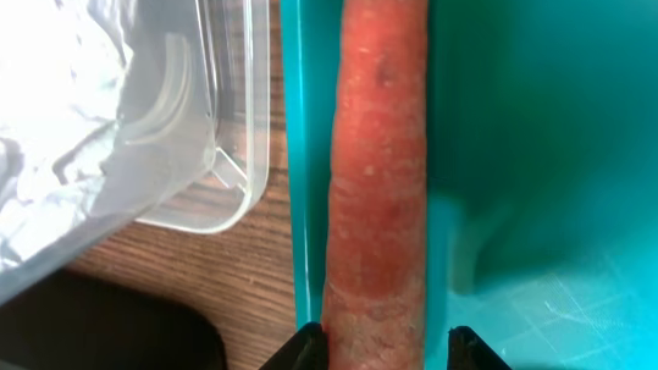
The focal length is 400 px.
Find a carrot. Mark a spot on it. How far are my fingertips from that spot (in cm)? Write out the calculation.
Where the fingertips would meet: pixel (385, 343), depth ≈ 9.5 cm
Carrot: pixel (376, 257), depth ≈ 8.2 cm
Ahead = object depth - fingertip depth = 8.2 - 9.5 = -1.3 cm
Right of the fingertips ≈ -0.2 cm
Down from the fingertips ≈ -2.3 cm
Distance = √(ahead² + right² + down²) = √((-1.3)² + (-0.2)² + (-2.3)²) = 2.6 cm
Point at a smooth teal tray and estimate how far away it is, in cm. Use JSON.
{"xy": [603, 79], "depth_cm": 7.6}
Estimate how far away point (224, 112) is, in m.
0.105
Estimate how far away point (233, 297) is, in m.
0.140
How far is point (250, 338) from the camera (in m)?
0.146
